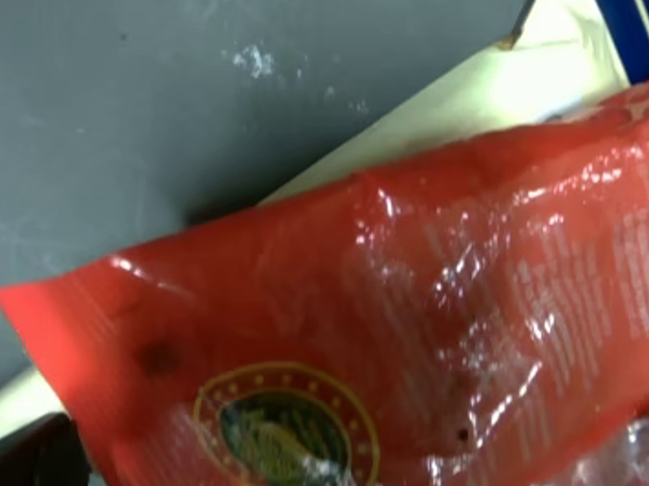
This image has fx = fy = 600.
Input: Could you work out the full three-part move from my fingertips to the packet located at column 362, row 362? Answer in millimeters.
Output: Left: 2 millimetres, up: 18 millimetres, back: 3 millimetres.
